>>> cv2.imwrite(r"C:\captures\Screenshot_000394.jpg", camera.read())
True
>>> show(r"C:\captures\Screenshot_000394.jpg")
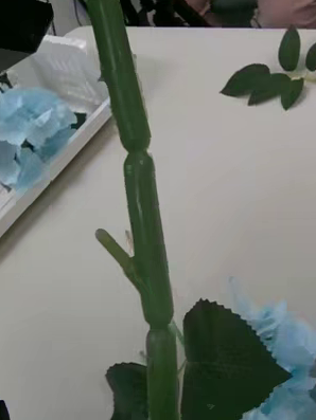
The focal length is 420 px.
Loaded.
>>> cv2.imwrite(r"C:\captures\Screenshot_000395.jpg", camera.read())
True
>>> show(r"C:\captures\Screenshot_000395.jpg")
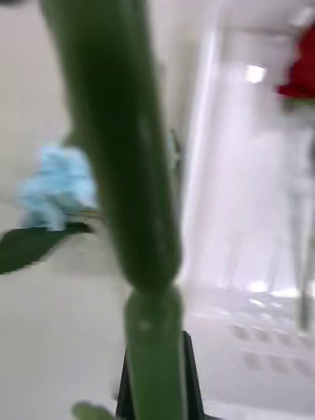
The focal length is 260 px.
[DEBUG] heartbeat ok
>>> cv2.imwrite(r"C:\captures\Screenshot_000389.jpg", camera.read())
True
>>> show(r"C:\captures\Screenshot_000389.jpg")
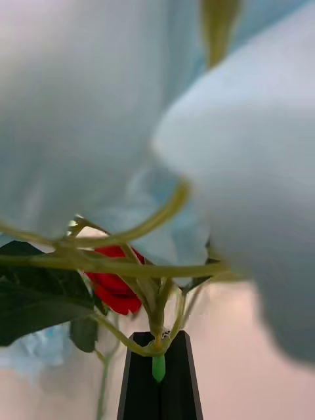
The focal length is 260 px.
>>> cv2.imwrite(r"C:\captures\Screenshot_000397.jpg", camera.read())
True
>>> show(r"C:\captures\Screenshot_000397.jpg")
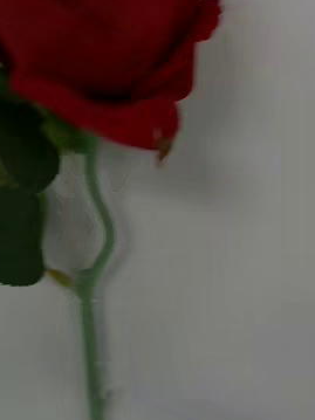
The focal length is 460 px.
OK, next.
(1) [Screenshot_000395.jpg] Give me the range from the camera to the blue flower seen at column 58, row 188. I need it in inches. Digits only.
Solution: 9.8
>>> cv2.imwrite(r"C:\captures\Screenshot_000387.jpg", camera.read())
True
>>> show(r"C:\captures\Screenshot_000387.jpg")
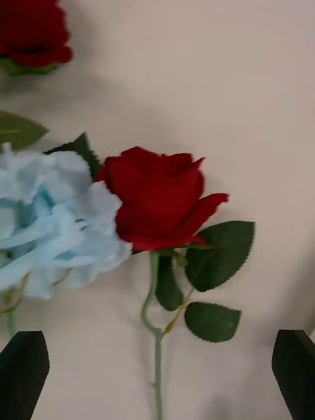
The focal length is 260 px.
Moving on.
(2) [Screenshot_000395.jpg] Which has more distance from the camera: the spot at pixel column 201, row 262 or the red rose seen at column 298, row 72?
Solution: spot at pixel column 201, row 262
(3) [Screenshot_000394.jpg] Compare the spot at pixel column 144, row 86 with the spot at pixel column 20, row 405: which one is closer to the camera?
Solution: spot at pixel column 20, row 405
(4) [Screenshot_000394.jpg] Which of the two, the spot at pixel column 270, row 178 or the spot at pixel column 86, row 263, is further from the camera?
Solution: spot at pixel column 86, row 263
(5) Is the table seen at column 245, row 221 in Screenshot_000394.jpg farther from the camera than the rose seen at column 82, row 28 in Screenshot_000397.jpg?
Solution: Yes.
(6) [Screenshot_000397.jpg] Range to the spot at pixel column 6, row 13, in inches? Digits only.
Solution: 4.8
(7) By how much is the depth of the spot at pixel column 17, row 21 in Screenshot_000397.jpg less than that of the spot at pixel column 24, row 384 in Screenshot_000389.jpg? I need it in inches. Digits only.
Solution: 8.7
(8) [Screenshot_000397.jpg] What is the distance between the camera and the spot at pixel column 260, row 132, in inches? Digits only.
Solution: 7.2
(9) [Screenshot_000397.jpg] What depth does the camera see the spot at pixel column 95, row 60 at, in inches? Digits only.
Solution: 5.1
